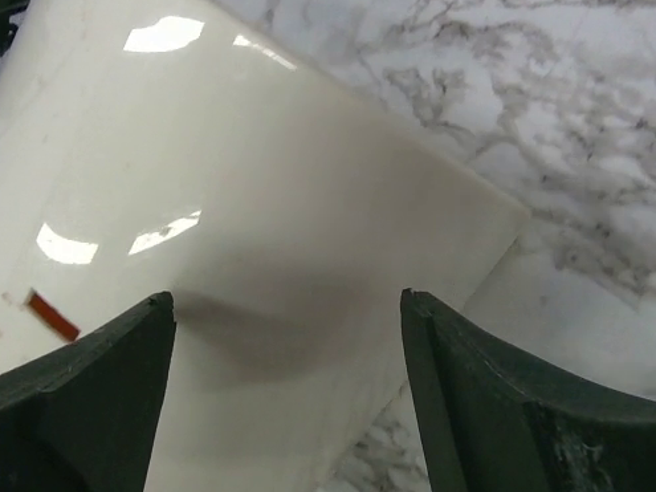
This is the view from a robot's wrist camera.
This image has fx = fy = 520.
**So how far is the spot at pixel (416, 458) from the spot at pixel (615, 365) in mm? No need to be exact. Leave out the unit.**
134

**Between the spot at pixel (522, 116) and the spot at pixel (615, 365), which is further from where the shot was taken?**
spot at pixel (522, 116)

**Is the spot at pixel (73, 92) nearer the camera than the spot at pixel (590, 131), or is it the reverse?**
spot at pixel (73, 92)

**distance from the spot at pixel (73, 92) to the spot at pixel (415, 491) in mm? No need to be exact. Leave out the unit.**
306

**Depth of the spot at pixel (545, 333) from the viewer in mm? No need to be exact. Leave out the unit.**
301

